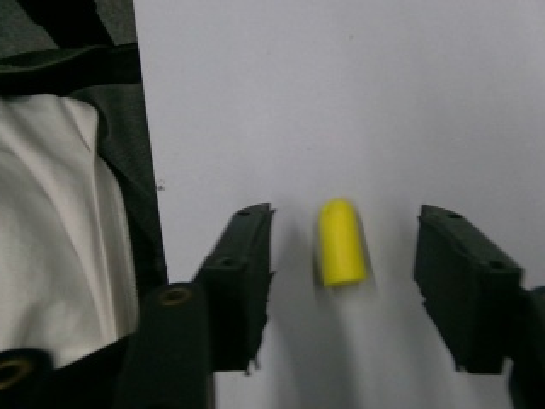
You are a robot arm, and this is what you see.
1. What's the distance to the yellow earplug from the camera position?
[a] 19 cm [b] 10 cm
b
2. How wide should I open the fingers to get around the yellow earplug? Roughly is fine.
1 cm
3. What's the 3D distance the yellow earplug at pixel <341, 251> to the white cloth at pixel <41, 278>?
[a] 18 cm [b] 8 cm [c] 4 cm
a
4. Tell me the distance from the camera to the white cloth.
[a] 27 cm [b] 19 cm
b
